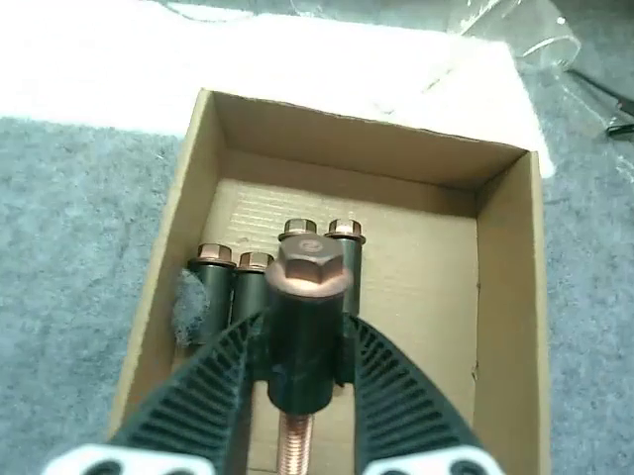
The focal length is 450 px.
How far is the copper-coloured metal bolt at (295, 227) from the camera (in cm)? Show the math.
Physical size ≈ 1.4 cm
Edge pixels: (284, 230), (314, 223)
Size in the image = sqrt((314 - 284)^2 + (230 - 223)^2) = 31 px
Distance from the camera = focal length * physical size / size in the image = 450 * 1.4 / 31 = 20.3 cm
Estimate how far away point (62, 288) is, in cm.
20.0
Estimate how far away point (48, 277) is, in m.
0.201
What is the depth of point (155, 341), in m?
0.163
